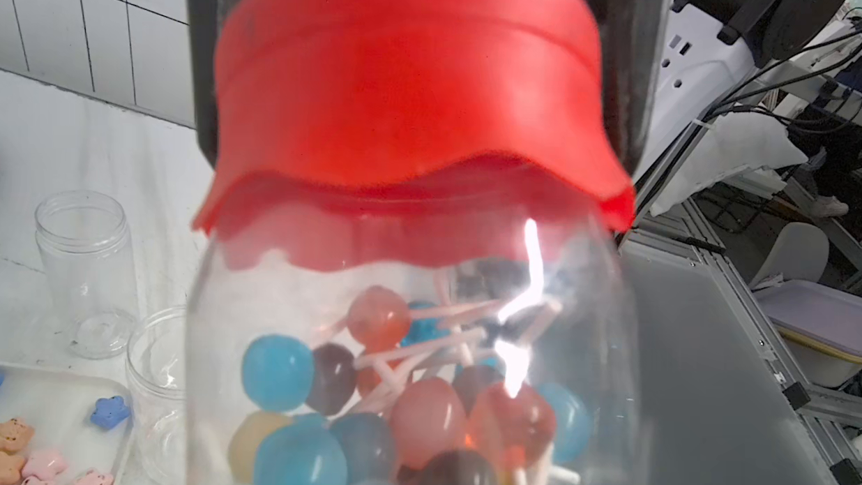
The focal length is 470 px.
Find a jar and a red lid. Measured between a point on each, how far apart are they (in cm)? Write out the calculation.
Jar: at (83, 236), depth ≈ 32.6 cm
Red lid: at (409, 56), depth ≈ 5.1 cm
Offset across the image ≈ 22.9 cm
Depth offset = 32.6 − 5.1 = 27.5 cm
Distance = √(offset across the image² + depth offset²) = √(22.9² + 27.5²) = 35.8 cm
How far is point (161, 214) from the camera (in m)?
0.500
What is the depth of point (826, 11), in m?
0.304
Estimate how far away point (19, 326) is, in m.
0.374
